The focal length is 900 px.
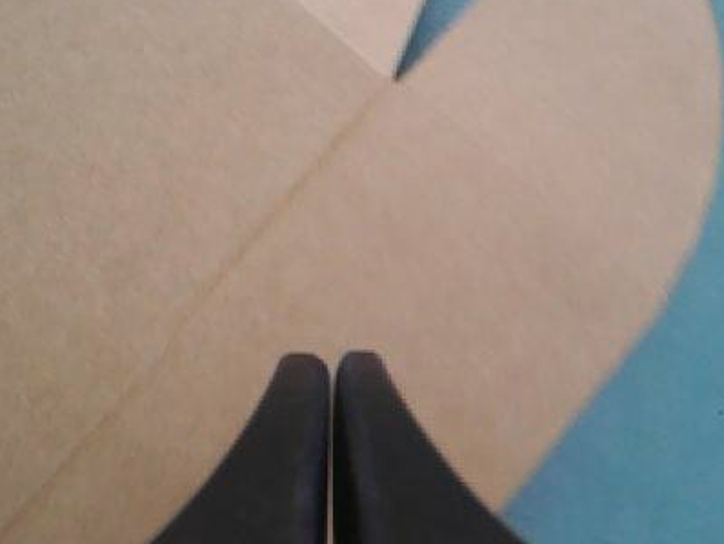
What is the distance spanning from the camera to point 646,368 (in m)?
0.310

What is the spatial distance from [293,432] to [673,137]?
271mm

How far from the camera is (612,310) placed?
0.310 metres

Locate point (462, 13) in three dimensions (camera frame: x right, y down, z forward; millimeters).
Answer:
(38, -97, 333)

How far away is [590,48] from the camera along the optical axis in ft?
1.087

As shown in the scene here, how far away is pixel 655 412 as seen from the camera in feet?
1.008

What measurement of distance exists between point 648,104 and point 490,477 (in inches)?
5.79

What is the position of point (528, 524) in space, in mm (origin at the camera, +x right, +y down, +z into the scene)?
(51, 78, 293)

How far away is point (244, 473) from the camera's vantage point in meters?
0.090

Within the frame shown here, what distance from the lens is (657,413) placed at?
0.307m

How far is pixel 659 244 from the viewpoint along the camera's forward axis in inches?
12.61

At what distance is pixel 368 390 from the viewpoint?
107mm

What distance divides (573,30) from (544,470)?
157 millimetres

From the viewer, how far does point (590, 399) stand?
1.001ft

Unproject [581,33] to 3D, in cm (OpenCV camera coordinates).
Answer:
(8.1, -8.9, 33.2)

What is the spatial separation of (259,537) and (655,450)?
250 mm

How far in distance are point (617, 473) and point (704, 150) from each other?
121mm
